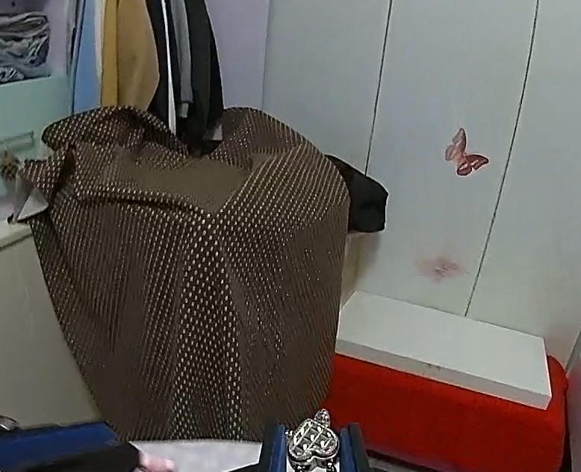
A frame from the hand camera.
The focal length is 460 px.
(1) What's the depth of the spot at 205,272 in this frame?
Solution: 707 mm
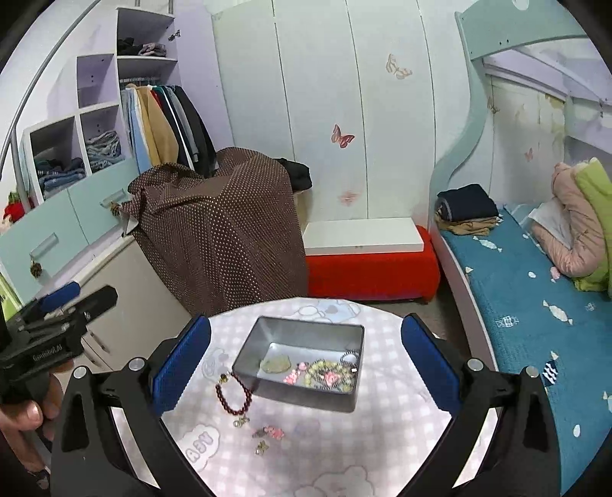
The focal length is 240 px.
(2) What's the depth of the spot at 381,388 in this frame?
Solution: 253 mm
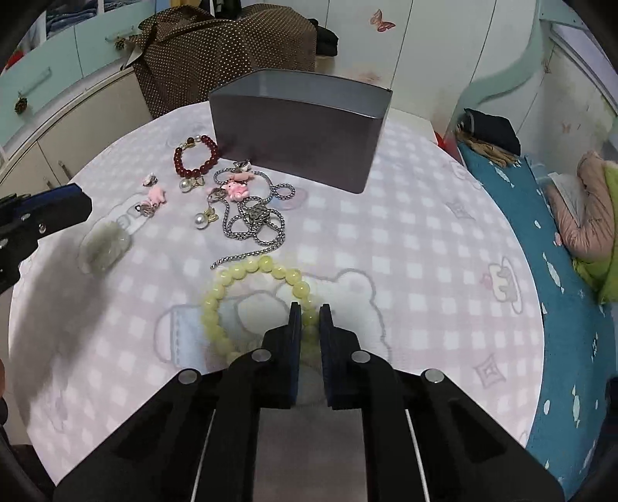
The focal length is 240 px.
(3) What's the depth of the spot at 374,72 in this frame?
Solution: 950 mm
